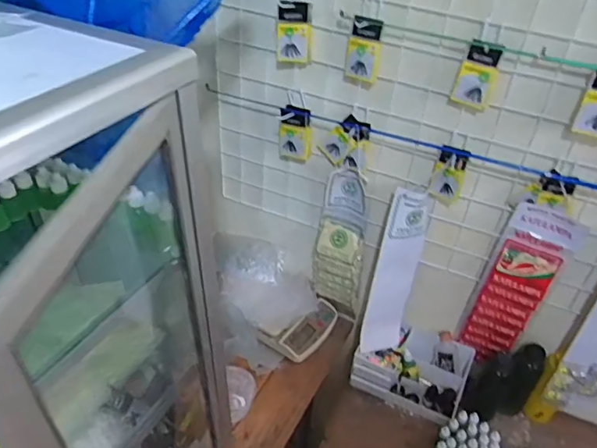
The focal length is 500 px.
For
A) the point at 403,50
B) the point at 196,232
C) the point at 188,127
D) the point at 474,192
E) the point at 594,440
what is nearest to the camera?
the point at 188,127

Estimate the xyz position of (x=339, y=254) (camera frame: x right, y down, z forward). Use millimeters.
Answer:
(83, 61, 1000)

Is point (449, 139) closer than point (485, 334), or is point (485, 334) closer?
point (449, 139)

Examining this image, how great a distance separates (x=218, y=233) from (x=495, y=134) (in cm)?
61.5

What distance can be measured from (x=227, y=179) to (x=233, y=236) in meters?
0.136

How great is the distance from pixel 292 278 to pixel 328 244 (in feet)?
0.457

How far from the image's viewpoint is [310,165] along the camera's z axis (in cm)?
95.6

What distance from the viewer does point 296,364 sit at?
101.5cm

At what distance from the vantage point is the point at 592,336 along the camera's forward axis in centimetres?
83.9

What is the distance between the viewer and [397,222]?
0.880 meters

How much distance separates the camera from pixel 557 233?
0.809 m

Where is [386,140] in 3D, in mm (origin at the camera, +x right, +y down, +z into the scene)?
(151, -143, 854)

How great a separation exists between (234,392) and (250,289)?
0.717 ft

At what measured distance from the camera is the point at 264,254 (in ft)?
3.678

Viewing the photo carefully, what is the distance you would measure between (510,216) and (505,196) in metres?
0.040

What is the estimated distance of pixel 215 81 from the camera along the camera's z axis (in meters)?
0.939

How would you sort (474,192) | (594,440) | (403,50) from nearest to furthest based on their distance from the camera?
(403,50), (474,192), (594,440)

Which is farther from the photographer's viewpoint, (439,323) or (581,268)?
(439,323)

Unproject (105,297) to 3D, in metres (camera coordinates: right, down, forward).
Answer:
(-0.274, 0.105, 0.737)

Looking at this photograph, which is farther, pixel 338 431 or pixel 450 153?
pixel 338 431

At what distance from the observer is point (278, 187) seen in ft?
3.384

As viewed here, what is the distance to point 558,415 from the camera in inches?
38.81

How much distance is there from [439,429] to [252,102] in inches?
28.78
